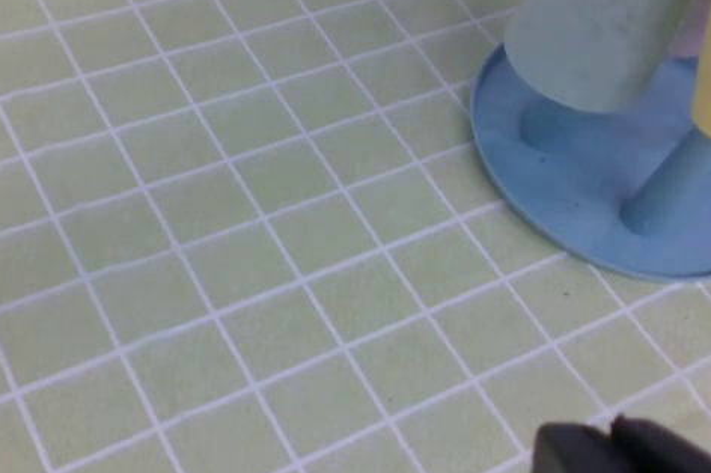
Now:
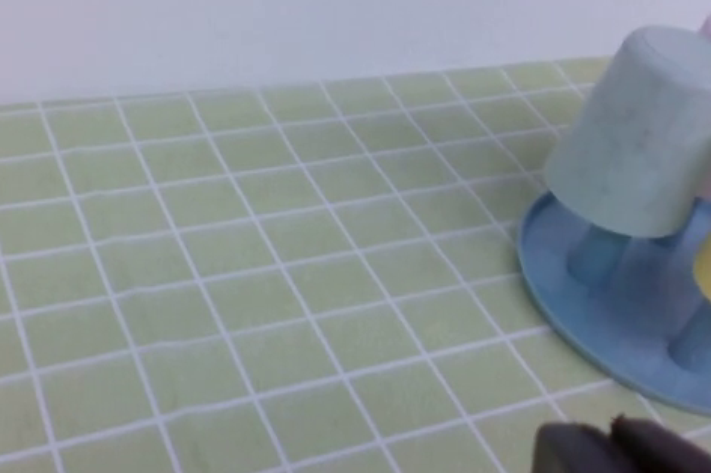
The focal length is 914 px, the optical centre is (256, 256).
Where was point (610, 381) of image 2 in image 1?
[563, 255]
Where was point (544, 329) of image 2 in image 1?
[497, 204]
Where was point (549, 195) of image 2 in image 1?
[501, 49]
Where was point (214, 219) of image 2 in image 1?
[152, 112]
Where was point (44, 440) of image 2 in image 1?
[5, 388]
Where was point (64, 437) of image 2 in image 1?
[25, 382]
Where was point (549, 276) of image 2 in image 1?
[501, 143]
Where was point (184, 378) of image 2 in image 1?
[141, 303]
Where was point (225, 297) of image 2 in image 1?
[173, 204]
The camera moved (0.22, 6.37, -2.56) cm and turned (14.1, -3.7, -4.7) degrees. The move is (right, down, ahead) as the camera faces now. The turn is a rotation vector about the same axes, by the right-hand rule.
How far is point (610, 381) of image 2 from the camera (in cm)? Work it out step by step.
Match in image 1: (563, 255)
Lens distortion: small
Corrected for the turn = (563, 255) rotated by (-14.1, 3.7, 4.7) degrees = (632, 517)
Shift in y = 517 − 381 = 136 px
Pixels from centre = 517 − 256 = 261 px
Depth = (focal length × move down − pixels from centre × move ahead) ÷ shift = (914 × 6.37 − 261 × (-2.56)) ÷ 136 = (5822.18 − (-668.16)) ÷ 136 = 6490.34 ÷ 136 = 47.7 cm
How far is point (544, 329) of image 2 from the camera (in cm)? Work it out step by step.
Match in image 1: (497, 204)
Lens distortion: small
Corrected for the turn = (497, 204) rotated by (-14.1, 3.7, 4.7) degrees = (561, 456)
Shift in y = 456 − 329 = 127 px
Pixels from centre = 456 − 256 = 200 px
Depth = (focal length × move down − pixels from centre × move ahead) ÷ shift = (914 × 6.37 − 200 × (-2.56)) ÷ 127 = (5822.18 − (-512)) ÷ 127 = 6334.18 ÷ 127 = 49.9 cm
